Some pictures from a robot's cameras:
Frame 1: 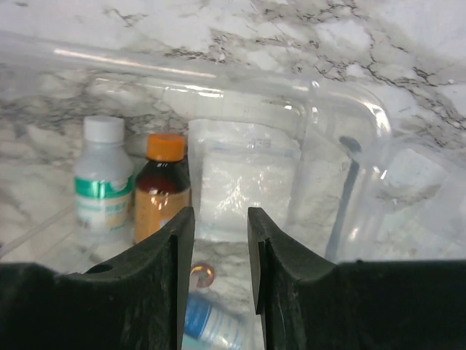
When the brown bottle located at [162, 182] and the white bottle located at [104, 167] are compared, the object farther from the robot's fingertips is the white bottle.
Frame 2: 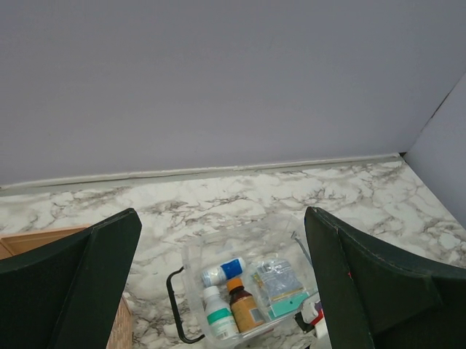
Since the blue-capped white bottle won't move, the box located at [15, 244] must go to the right in the image to meet it.
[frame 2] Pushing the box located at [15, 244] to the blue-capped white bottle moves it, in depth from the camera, farther
